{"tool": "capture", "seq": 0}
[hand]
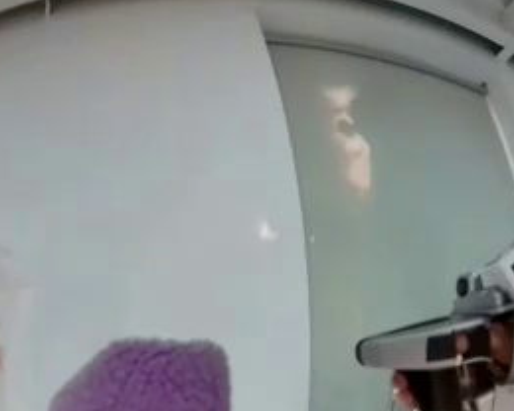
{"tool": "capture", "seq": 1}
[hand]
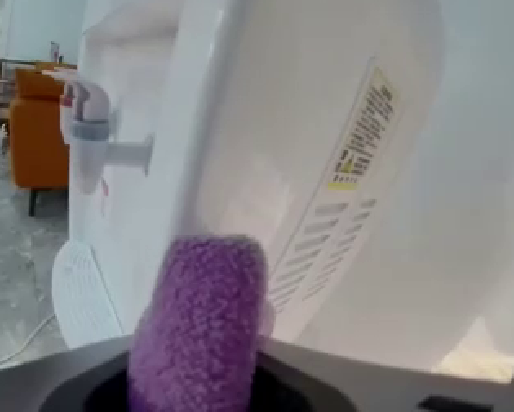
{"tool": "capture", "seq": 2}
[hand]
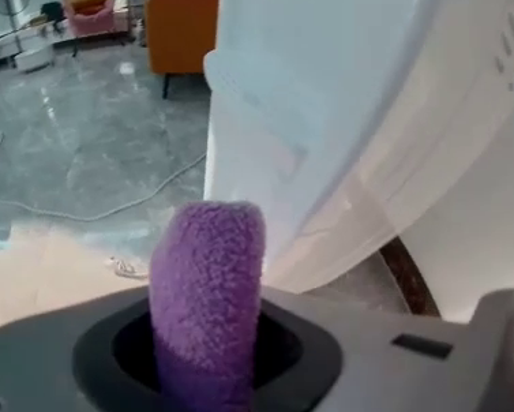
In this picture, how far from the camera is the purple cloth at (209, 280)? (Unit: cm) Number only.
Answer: 6.2
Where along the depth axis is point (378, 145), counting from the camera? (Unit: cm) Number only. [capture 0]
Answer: 144.7
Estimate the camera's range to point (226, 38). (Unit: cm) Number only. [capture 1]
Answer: 6.4
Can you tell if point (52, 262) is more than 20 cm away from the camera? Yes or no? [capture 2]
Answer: yes
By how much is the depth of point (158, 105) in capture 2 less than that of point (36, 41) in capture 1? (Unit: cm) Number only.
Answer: 70.2
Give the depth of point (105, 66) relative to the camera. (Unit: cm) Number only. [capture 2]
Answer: 119.9
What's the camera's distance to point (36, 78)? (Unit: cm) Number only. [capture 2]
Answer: 92.1
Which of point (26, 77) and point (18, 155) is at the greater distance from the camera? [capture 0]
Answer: point (26, 77)
